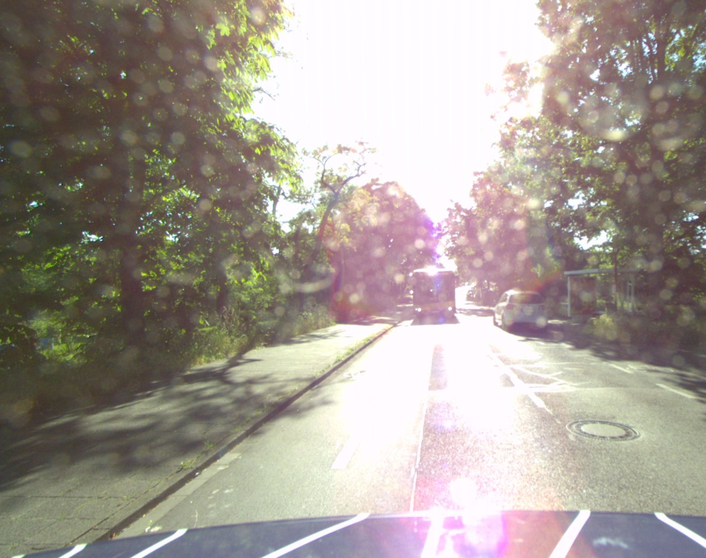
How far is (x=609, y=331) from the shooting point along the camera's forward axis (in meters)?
11.9

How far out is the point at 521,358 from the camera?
9.93 m

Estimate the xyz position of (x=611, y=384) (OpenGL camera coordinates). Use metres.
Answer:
(4.62, -1.87, -6.82)

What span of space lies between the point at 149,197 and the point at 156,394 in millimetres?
5659

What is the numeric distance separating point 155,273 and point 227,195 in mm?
4749

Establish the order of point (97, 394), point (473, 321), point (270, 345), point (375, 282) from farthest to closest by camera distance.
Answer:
point (375, 282) → point (473, 321) → point (270, 345) → point (97, 394)

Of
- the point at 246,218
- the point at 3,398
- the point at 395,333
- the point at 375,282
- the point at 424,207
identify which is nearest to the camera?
the point at 3,398

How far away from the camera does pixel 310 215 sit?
26866 millimetres

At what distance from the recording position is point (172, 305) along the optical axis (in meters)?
10.5

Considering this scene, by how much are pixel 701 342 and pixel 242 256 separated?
12.5 metres

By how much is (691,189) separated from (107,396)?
23.7 meters

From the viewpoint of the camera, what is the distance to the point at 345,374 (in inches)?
366

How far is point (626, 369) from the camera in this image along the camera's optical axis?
8.09 metres

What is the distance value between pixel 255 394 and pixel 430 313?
60.6ft

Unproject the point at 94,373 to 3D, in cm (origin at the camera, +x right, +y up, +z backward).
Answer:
(-398, -153, -784)

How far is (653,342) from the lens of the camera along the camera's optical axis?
10.4 meters

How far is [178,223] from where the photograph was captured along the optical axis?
39.4 ft

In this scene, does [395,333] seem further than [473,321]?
No

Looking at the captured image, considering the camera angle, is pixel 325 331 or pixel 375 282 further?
pixel 375 282

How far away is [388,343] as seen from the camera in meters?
14.1

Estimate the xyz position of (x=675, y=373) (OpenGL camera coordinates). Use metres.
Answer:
(6.54, -1.91, -7.50)

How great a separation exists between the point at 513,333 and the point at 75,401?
13012 mm

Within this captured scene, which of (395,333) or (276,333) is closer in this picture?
(276,333)
